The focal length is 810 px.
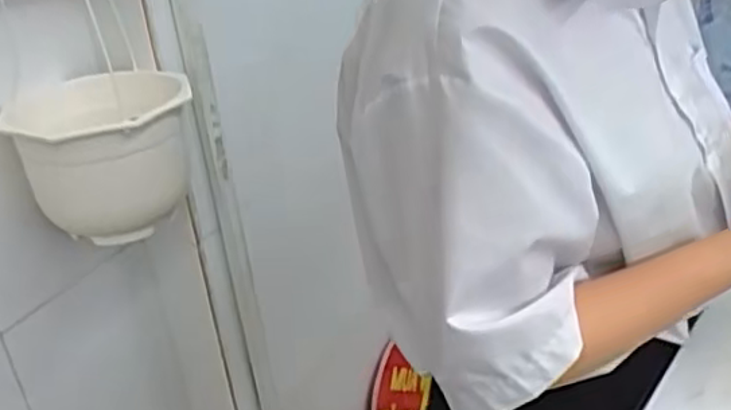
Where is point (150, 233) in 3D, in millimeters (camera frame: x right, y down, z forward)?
(-260, 34, 964)

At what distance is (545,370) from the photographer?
548 mm

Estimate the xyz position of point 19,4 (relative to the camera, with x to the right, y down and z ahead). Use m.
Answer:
(-0.436, -0.253, 1.000)

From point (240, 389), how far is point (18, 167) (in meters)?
0.601

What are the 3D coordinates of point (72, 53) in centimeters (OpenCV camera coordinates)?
(-38.7, -20.1, 105.0)

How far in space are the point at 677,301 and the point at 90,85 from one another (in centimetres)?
73.6

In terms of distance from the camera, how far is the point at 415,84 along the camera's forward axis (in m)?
0.555

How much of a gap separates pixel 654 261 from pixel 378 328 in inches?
49.12

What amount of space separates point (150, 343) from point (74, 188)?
0.302 meters

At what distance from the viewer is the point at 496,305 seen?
0.528 metres

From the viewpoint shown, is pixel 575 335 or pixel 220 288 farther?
pixel 220 288

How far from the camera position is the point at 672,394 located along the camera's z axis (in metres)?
0.659

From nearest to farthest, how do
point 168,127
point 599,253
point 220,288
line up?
1. point 599,253
2. point 168,127
3. point 220,288

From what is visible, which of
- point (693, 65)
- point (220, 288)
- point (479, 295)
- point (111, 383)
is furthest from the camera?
point (220, 288)

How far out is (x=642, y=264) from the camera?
61.4 centimetres

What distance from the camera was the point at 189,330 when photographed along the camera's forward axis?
1.163 metres

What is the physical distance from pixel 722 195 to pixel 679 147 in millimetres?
61

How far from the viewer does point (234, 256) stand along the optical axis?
4.112ft

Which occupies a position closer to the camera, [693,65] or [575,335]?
[575,335]

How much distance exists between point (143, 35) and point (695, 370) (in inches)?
33.07

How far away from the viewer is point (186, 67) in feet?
3.553

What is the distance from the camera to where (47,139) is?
2.773ft

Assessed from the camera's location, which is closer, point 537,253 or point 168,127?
point 537,253
